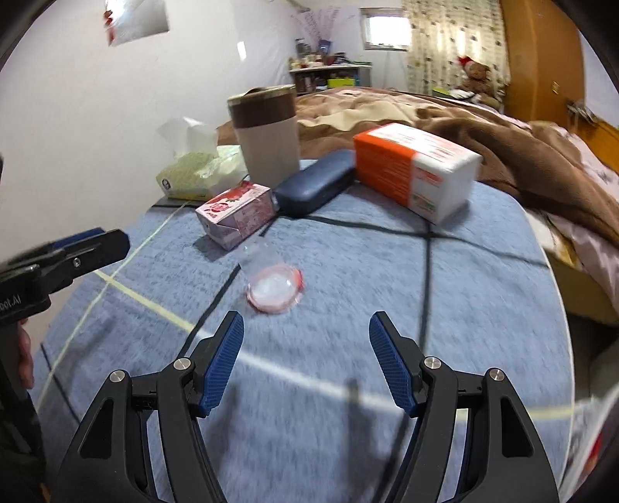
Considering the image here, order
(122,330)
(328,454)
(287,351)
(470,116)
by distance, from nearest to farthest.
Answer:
(328,454) → (287,351) → (122,330) → (470,116)

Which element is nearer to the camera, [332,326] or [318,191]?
[332,326]

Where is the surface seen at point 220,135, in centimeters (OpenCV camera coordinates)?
(-25.3, -37.2, 62.9)

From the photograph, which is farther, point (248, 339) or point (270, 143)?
point (270, 143)

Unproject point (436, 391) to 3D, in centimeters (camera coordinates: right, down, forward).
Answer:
(4.2, 4.2, 5.8)

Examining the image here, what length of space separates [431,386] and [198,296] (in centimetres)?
19.2

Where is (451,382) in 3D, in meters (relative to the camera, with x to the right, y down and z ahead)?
(0.050, 0.042, 0.061)

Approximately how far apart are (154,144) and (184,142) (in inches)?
40.59

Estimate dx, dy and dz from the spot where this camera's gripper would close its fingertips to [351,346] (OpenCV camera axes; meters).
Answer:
(0.031, 0.023, 0.020)

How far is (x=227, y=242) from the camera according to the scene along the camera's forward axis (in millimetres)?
234

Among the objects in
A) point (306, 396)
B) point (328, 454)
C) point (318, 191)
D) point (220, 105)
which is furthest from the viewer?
point (220, 105)

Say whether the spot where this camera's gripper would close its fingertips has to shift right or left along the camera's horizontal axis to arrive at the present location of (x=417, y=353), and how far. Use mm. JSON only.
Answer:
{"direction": "right", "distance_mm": 42}

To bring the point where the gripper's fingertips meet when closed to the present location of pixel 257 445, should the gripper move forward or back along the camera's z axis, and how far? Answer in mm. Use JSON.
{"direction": "back", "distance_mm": 20}

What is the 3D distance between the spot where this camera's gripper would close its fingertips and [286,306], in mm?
53

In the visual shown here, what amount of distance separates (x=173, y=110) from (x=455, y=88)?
2287 mm

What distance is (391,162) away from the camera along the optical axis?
0.733 feet

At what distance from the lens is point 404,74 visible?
1.656m

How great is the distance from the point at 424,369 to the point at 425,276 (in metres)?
0.126

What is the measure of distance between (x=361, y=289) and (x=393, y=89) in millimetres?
2501

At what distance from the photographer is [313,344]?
0.508 feet

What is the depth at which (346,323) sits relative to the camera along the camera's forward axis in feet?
0.532

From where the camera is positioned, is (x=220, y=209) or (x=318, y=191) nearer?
(x=220, y=209)

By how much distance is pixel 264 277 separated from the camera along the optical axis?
0.669ft

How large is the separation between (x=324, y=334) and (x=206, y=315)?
0.321 feet

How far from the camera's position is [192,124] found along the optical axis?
0.863ft

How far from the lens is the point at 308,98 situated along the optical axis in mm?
964

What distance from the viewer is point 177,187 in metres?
0.322
